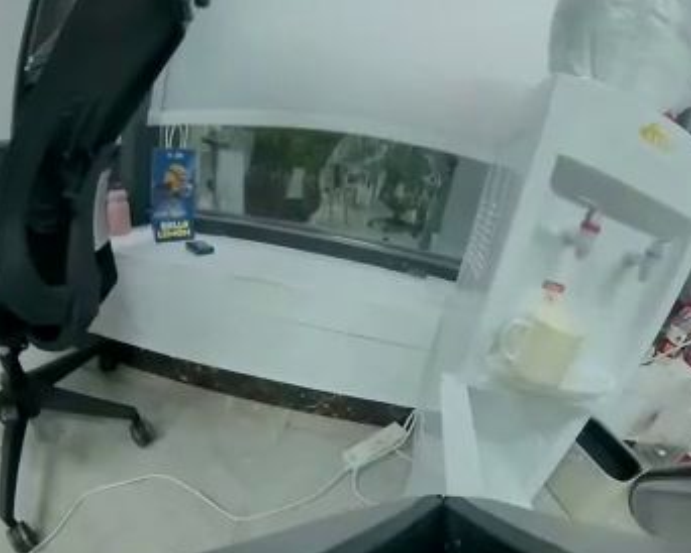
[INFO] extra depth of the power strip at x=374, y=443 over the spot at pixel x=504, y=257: 0.364 m
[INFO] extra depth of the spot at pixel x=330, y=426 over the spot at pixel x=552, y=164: 0.498 m
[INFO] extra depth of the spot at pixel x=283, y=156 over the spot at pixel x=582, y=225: 0.837 m
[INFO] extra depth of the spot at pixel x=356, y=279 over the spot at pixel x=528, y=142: 0.506 m
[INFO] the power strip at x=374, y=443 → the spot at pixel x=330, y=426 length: 0.147 m
